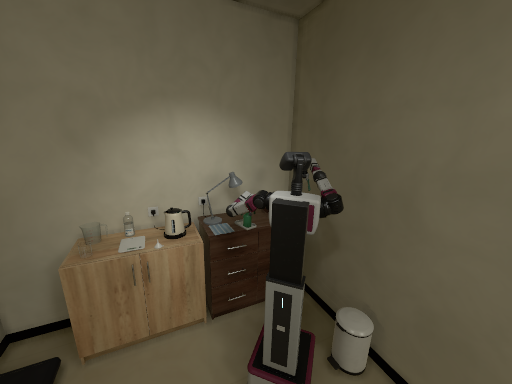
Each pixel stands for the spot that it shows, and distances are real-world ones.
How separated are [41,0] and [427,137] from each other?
245.9 centimetres

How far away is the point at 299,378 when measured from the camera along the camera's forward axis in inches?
51.40

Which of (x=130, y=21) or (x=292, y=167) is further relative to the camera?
(x=130, y=21)

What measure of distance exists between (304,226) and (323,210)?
17.8cm

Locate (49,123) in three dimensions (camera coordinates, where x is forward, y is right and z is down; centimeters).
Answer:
(152.5, -143.3, -47.5)

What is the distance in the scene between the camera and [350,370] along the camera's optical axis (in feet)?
5.09

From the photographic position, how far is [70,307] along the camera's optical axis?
1443 mm

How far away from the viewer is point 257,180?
7.644 feet

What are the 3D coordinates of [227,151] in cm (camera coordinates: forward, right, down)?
(211.4, -27.4, -39.0)

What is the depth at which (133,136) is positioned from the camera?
5.758ft

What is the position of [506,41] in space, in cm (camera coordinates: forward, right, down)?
(92.1, 105.0, -63.1)

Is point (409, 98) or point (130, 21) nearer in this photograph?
point (409, 98)

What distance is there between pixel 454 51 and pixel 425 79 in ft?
0.49

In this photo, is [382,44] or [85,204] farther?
[85,204]

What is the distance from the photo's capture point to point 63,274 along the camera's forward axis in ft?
4.53

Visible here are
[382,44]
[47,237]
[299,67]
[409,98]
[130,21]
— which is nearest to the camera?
[409,98]

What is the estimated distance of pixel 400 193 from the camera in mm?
1377

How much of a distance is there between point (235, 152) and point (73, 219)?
1.43 m

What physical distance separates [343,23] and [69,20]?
1896mm

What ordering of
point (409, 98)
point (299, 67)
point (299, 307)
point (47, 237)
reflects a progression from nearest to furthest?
point (299, 307), point (409, 98), point (47, 237), point (299, 67)

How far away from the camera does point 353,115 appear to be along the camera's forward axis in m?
1.64

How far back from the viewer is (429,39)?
1166 mm

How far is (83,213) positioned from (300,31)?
249.0 centimetres
